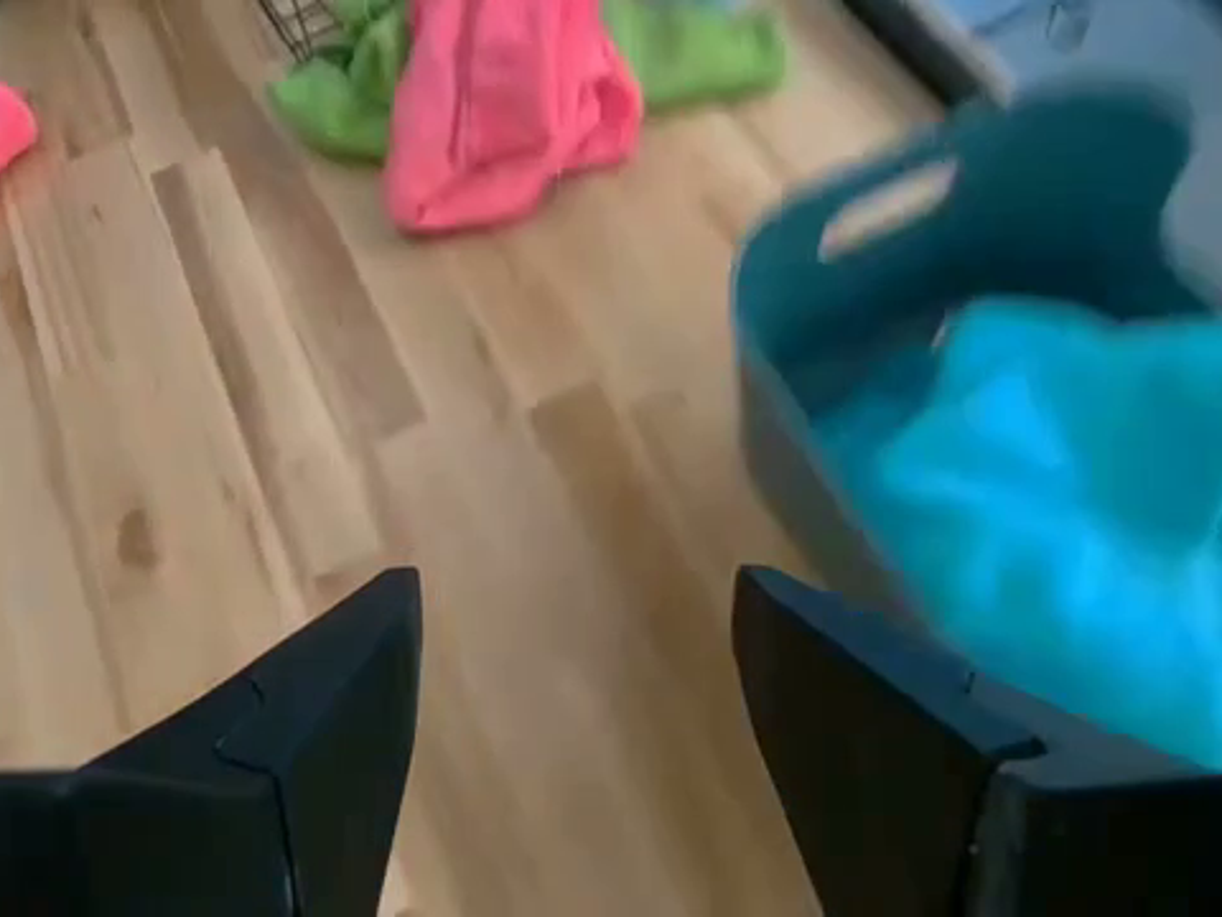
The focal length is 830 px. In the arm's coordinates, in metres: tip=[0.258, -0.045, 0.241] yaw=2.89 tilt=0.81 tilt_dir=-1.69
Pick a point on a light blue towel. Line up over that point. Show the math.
Light blue towel: at (1070, 457)
Spot straight below the gripper: (624, 766)
Error right in the image ≈ 0.159 m
Error up in the image ≈ 0.090 m
Image right, in the arm's axes = (cos(yaw), sin(yaw)) = (cos(2.89), sin(2.89)) = (-0.969, 0.249)
Image up, in the arm's axes = (-sin(yaw), cos(yaw)) = (-0.249, -0.969)
Move = error right × image right + error up × image up = 0.159 × (-0.969, 0.249) + 0.090 × (-0.249, -0.969) = (-0.176, -0.048) m
Target = tip + move = (0.258, -0.045) + (-0.176, -0.048) = (0.082, -0.093) m
Distance to move = √((-0.176)² + (-0.048)²) = 0.182 m
Already lined up (within 0.02 m)? 0.182 ≥ 0.02, so no
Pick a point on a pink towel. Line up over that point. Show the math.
Pink towel: at (515, 98)
Spot straight below the gripper: (624, 766)
Error right in the image ≈ -0.036 m
Error up in the image ≈ 0.316 m
Image right, in the arm's axes = (cos(yaw), sin(yaw)) = (cos(2.89), sin(2.89)) = (-0.969, 0.249)
Image up, in the arm's axes = (-sin(yaw), cos(yaw)) = (-0.249, -0.969)
Move = error right × image right + error up × image up = -0.036 × (-0.969, 0.249) + 0.316 × (-0.249, -0.969) = (-0.044, -0.315) m
Target = tip + move = (0.258, -0.045) + (-0.044, -0.315) = (0.214, -0.360) m
Distance to move = √((-0.044)² + (-0.315)²) = 0.318 m
Already lined up (within 0.02 m)? 0.318 ≥ 0.02, so no
